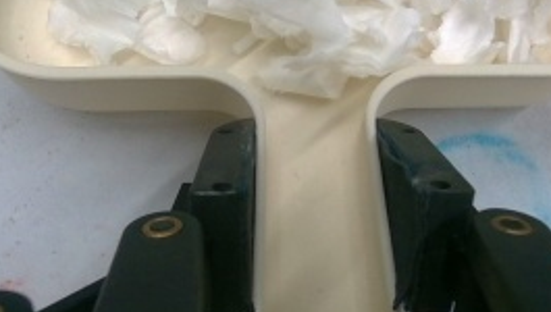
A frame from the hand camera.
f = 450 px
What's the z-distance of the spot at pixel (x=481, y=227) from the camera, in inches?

It's about 2.7 inches away.

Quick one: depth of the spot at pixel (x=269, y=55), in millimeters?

It's roughly 111 millimeters from the lens.

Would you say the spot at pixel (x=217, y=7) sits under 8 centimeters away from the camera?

nope

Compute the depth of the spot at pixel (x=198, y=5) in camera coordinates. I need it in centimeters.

11.1 centimeters.

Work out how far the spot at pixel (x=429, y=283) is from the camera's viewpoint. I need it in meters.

0.073 meters or so.

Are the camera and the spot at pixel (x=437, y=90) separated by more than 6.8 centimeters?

yep

